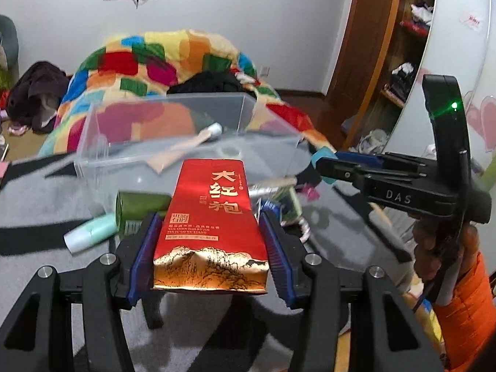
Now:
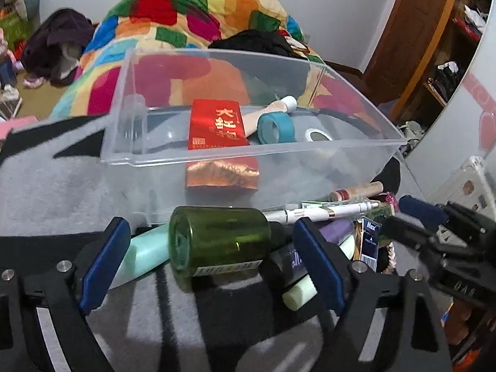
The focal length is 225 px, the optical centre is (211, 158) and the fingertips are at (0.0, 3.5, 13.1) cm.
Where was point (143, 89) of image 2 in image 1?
[108, 131]
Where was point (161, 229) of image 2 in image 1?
[112, 213]
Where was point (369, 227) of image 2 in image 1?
[268, 206]
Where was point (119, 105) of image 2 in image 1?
[85, 140]
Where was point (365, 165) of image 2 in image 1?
[274, 161]
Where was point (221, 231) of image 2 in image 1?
[139, 199]
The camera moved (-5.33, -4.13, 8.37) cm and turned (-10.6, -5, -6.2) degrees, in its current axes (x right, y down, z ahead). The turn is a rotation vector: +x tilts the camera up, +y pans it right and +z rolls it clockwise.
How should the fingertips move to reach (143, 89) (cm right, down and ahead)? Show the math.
Same point in image 1: (108, 131)
Lens distortion: too large to triangulate
Depth ≈ 23.6 cm
Right of the camera ≈ -7.6 cm
Down from the camera ≈ -7.7 cm
From the fingertips = (right, down, depth) - fingertips = (-7.6, -7.7, 23.6) - (0.0, 3.5, 13.1) = (-7.6, -11.2, 10.5) cm
Is that point where the fingertips would close? no
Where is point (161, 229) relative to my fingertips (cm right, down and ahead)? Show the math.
Same point in image 1: (112, 213)
Lens distortion: large, but it has little effect on this depth
With the camera's turn undone = (112, 213) rotated by (10.6, 5, 6.2) degrees = (134, 160)
Disparity in y = 160 - 229 = -69 px
Pixels from centre = 160 - 158 = 2 px
Depth = (focal length × move down - pixels from centre × move ahead) / disparity = (225 × (-4.13) - 2 × 8.37) / (-69) = (-929.25 - 16.74) / (-69) = -945.99 / (-69) = 13.7 cm
Right of the camera ≈ -3.2 cm
Down from the camera ≈ 4.6 cm
From the fingertips = (right, down, depth) - fingertips = (-3.2, 4.6, 13.7) - (0.0, 3.5, 13.1) = (-3.2, 1.1, 0.6) cm
Is that point where the fingertips would close? maybe
